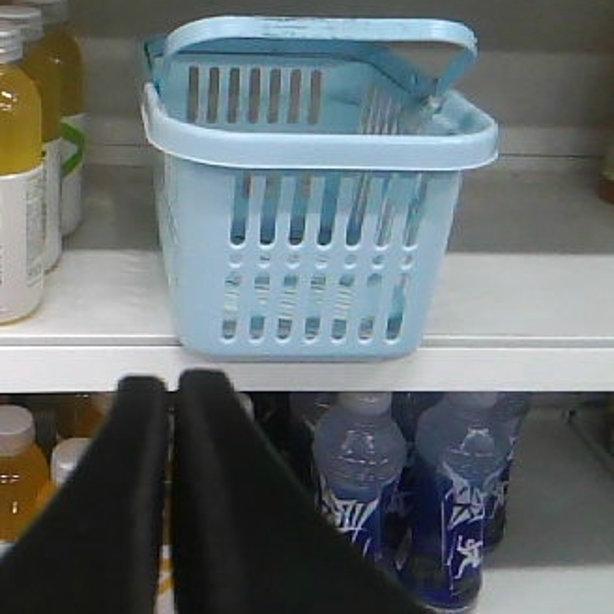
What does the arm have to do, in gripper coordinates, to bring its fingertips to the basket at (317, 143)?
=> right: 8.0 cm, down: 7.4 cm and forward: 35.9 cm
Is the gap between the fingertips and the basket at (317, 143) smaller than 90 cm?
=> yes
